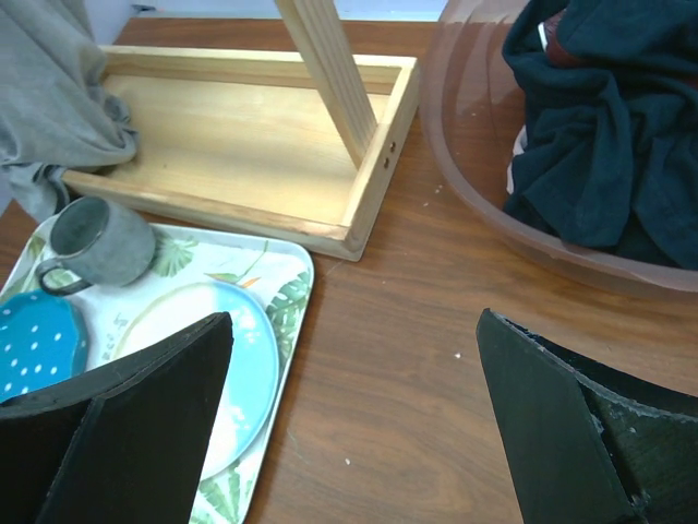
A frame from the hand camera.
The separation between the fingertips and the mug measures 16.3 in.
